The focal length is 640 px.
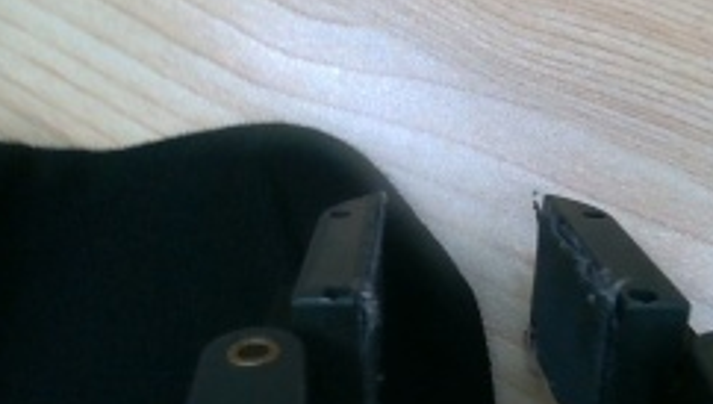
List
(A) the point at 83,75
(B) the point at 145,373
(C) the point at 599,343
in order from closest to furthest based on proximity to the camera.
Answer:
(C) the point at 599,343 → (B) the point at 145,373 → (A) the point at 83,75

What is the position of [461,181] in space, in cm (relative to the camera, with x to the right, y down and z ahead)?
(2.0, -0.4, 12.0)

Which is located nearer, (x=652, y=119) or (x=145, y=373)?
(x=145, y=373)

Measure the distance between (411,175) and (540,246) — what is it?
39 millimetres

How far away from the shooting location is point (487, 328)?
97mm

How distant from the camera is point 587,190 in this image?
0.116m

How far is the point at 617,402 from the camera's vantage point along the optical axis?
7.0cm

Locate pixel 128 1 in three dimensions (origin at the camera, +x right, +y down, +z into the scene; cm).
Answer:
(-5.0, -4.4, 14.7)

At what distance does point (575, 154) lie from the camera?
0.119 metres

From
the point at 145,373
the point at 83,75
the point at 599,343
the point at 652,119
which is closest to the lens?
the point at 599,343

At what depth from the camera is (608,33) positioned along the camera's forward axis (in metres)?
0.127

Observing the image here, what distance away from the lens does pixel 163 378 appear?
3.80 inches

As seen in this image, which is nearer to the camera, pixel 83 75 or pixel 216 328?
pixel 216 328

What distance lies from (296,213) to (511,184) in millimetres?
42

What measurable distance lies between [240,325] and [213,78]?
0.060 metres

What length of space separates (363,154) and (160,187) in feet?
0.125

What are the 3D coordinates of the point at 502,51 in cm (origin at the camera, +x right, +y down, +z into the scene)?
(3.0, -3.0, 12.9)

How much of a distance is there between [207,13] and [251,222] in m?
0.061

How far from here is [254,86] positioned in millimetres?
134

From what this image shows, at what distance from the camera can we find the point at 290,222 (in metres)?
0.102

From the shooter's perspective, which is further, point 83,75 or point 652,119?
point 83,75

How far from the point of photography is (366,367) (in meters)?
0.073

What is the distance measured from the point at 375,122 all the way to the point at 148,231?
0.157 ft
